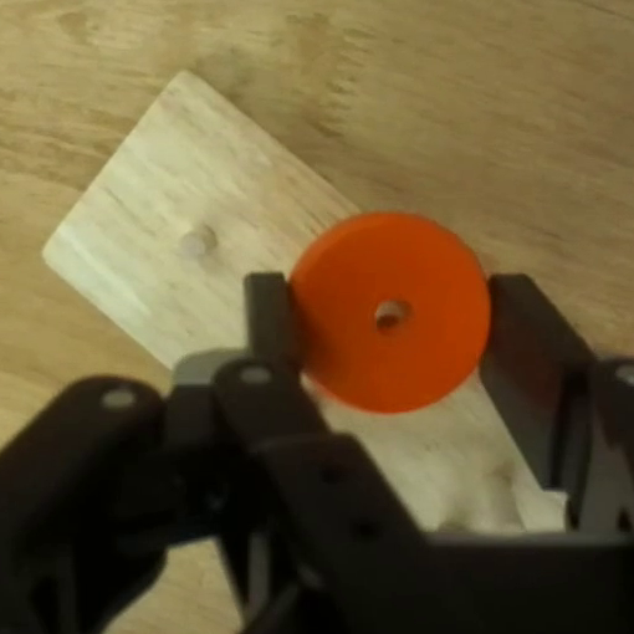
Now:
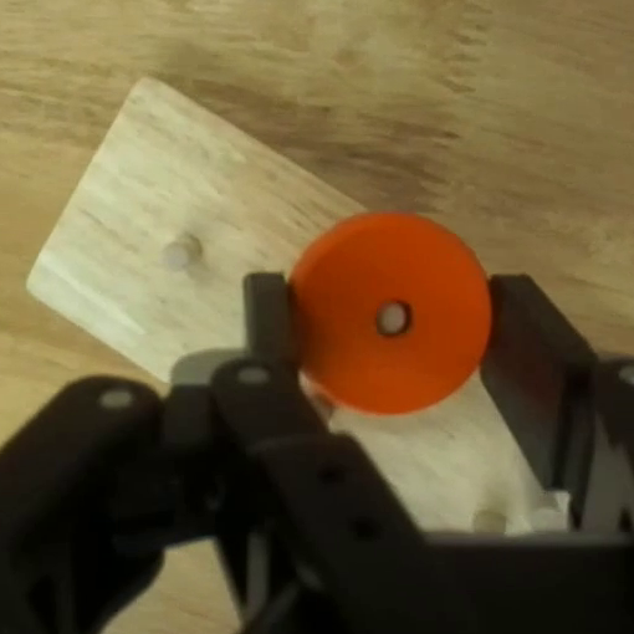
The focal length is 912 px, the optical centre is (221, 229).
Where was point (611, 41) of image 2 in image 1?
[468, 100]
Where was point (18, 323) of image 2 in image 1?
out of view
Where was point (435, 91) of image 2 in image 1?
[310, 135]
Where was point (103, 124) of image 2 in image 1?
[4, 145]
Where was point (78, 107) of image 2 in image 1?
out of view
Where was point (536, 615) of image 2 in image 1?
on the gripper
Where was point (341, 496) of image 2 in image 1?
on the gripper
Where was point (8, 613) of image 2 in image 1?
on the gripper
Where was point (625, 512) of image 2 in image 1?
on the gripper
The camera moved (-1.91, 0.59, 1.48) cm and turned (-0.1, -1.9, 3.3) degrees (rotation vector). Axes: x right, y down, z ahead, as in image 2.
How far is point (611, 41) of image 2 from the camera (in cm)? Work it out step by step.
Match in image 1: (468, 100)
Lens distortion: small
Without the rotation = (468, 100) rotated by (0.1, 1.9, -3.3) degrees = (493, 82)
Parallax in x = 493 - 611 = -118 px
Pixels from centre = 493 - 221 = 272 px
Depth = (focal length · move right - pixels from centre · move ahead) / parallax = (912 · (-1.91) - 272 · 1.48) / (-118) = (-1741.92 - 402.56) / (-118) = -2144.48 / (-118) = 18.2 cm
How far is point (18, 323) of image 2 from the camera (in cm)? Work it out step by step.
Match in image 1: out of view, so can't triangulate
Depth ≈ 21.1 cm
